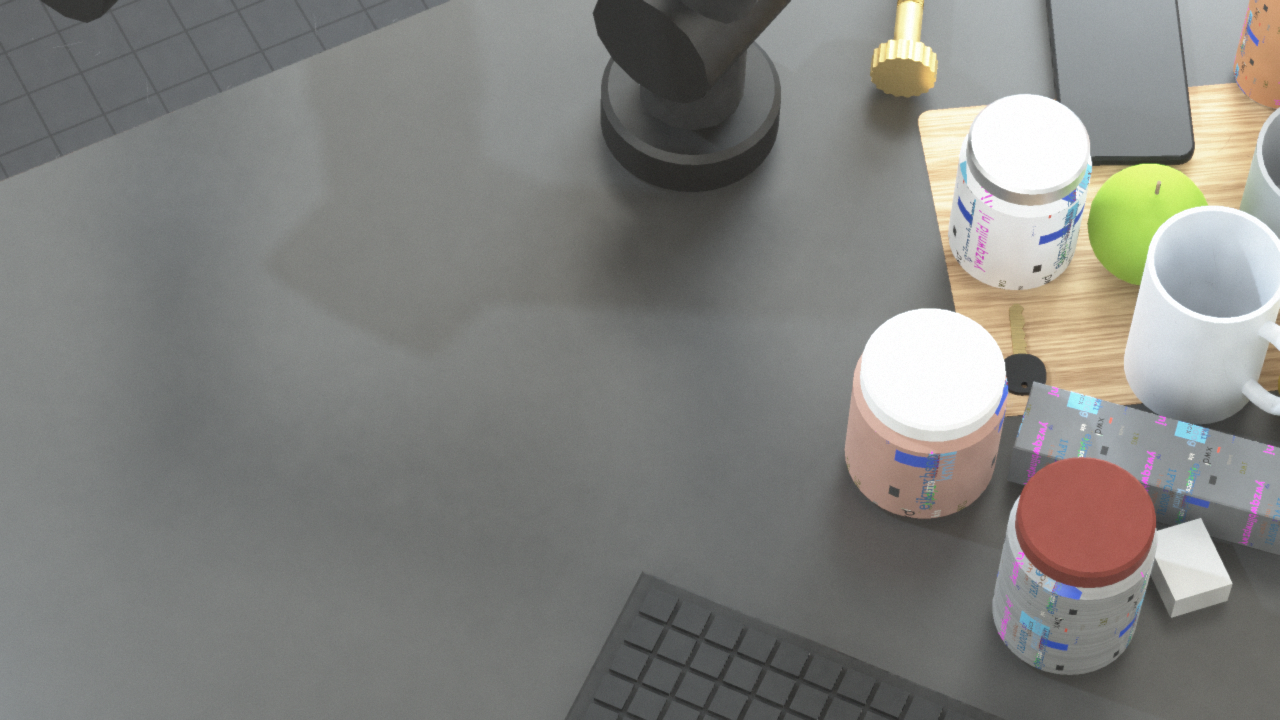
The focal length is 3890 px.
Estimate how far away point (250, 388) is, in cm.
215.5
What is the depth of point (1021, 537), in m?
2.00
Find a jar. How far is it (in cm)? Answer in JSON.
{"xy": [1020, 192], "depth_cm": 211.8}
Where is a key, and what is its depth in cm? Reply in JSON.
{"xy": [1021, 361], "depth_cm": 217.0}
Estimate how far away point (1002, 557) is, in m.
2.04
